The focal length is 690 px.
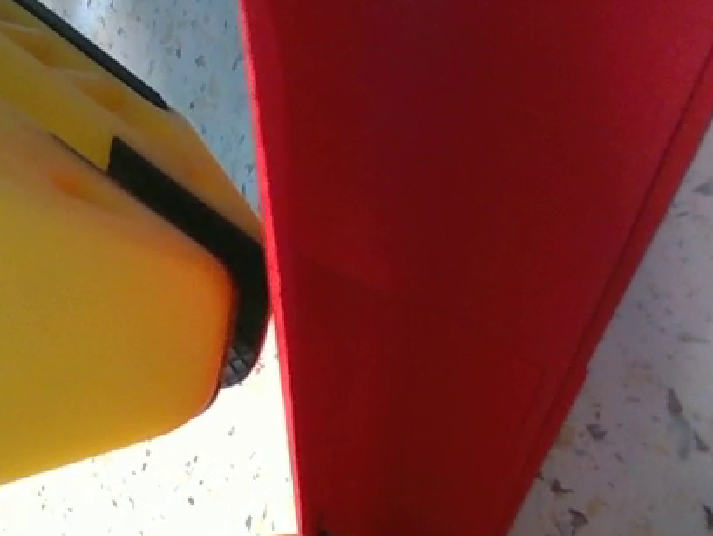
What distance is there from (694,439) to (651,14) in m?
0.043

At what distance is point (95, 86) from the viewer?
82 millimetres

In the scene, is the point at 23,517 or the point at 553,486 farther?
the point at 23,517

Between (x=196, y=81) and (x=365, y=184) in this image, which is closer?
(x=365, y=184)

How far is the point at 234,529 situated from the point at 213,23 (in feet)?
0.316

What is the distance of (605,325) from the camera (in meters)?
0.077

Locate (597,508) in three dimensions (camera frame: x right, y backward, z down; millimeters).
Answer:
(27, -76, 27)

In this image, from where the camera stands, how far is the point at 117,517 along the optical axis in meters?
0.155

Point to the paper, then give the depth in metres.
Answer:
(482, 184), 0.082 metres

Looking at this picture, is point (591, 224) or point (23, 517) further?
point (23, 517)

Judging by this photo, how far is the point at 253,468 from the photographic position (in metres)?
0.119

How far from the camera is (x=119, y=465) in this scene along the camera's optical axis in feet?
0.510

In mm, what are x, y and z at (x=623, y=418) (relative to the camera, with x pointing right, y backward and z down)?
(29, -75, 16)

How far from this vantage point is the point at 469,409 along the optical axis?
84 millimetres

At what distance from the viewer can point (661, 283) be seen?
0.073 metres

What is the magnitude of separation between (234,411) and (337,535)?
4.4 cm

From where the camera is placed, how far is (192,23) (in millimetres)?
138
